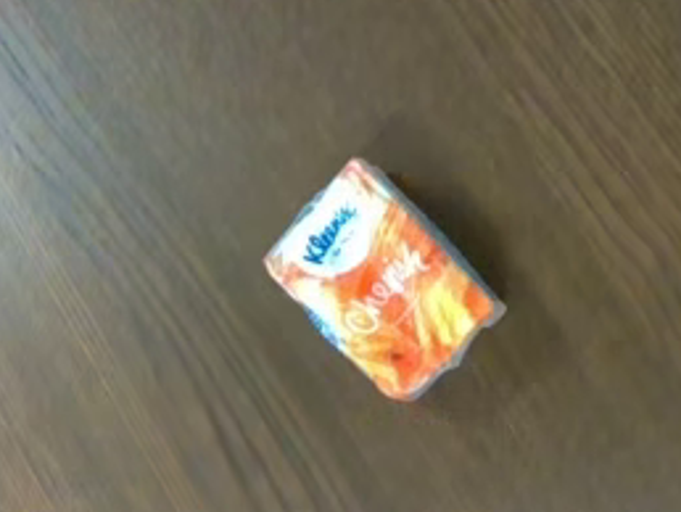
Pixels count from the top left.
**Would you mind estimating how wide the orange packet is?
A. 48 mm
B. 77 mm
C. 30 mm
D. 19 mm**
B. 77 mm

**Looking at this photo, what's the depth of the orange packet?
A. 501 mm
B. 301 mm**
B. 301 mm

